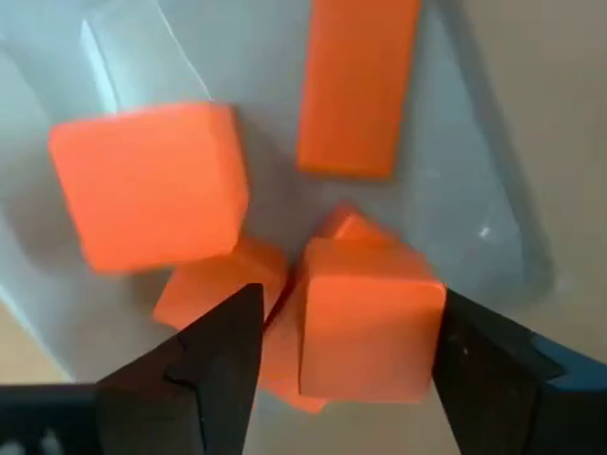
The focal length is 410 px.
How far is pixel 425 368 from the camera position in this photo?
0.092 m

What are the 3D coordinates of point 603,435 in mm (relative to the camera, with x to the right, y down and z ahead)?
(35, 24, 48)

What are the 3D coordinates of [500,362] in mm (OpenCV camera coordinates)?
(33, 22, 68)

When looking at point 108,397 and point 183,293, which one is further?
point 183,293

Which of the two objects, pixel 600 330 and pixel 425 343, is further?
pixel 600 330

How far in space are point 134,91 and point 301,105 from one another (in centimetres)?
5.3

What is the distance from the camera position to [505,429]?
67 millimetres

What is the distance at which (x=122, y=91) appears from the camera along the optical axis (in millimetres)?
130

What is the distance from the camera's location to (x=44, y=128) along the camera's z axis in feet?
0.422

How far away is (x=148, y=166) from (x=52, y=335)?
11.7 cm

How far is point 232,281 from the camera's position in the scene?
0.116 m

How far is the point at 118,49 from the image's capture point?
0.126m

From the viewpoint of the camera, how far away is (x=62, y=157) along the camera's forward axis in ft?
0.244

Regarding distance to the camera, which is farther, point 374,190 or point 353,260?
point 374,190

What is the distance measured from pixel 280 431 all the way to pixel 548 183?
5.59 inches

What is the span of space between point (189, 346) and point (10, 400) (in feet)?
0.117

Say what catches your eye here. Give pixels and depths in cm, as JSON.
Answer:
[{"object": "red-orange cube", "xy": [368, 321], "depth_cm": 9.0}]

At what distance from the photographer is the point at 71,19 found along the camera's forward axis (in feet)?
0.402
